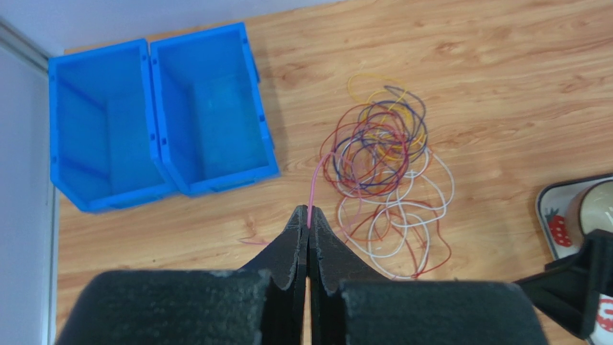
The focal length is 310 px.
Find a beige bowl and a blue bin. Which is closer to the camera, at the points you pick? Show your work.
Beige bowl: pixel (590, 207), depth ≈ 43.7 cm
Blue bin: pixel (216, 140), depth ≈ 55.3 cm
Comparison: 43.7 < 55.3
Closer: beige bowl
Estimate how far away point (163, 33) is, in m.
0.623
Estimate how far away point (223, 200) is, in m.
0.527
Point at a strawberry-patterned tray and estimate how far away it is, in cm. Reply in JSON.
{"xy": [556, 195], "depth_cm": 50.4}
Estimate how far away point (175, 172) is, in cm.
44.3
